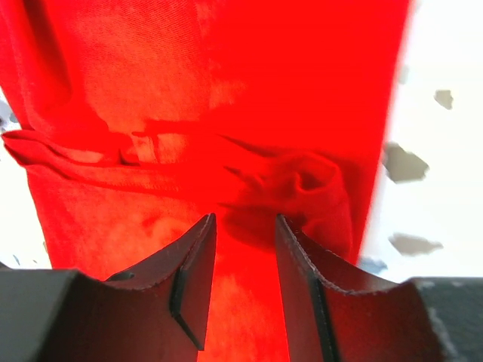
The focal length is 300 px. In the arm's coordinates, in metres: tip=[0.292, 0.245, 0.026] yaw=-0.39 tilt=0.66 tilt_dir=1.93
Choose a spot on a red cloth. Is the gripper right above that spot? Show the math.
Red cloth: pixel (168, 112)
Spot straight below the gripper: (249, 216)
Offset right in the image ≈ -0.048 m
Offset up in the image ≈ 0.049 m
Image right, in the arm's axes = (cos(yaw), sin(yaw)) = (cos(-0.39), sin(-0.39)) = (0.925, -0.380)
Image up, in the arm's axes = (-sin(yaw), cos(yaw)) = (0.380, 0.925)
Move = offset right × image right + offset up × image up = -0.048 × (0.925, -0.380) + 0.049 × (0.380, 0.925) = (-0.026, 0.064) m
New position = tip + move = (0.292, 0.245) + (-0.026, 0.064) = (0.266, 0.309) m
Length of the move = √((-0.026)² + 0.064²) = 0.069 m
Lined up (within 0.02 m)? 0.069 ≥ 0.02, so no
